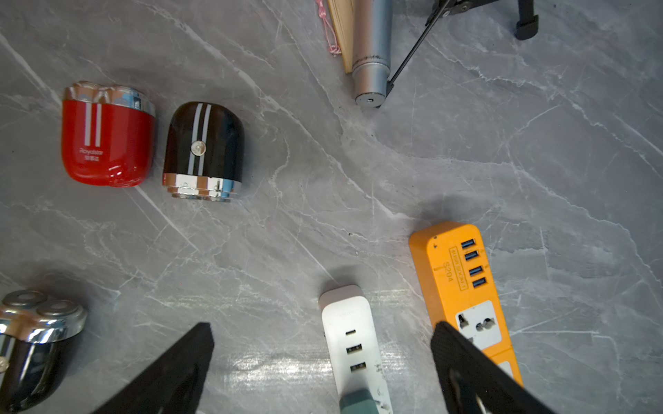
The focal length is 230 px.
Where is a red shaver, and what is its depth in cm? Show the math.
Pixel: (105, 139)
Opposite edges: (103, 185), (111, 85)
Apparent span = √((111 - 103)² + (185 - 85)²) = 100 px
Actual span ≈ 6.8 cm
Distance = focal length × actual span / apparent span = 230 × 6.8 / 100 = 15.6 cm
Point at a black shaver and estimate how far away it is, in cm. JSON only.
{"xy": [202, 147], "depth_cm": 17.0}
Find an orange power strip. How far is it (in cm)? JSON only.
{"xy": [459, 279], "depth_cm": 19.0}
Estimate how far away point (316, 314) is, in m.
0.21
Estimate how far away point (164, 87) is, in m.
0.20
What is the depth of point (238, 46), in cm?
20.6
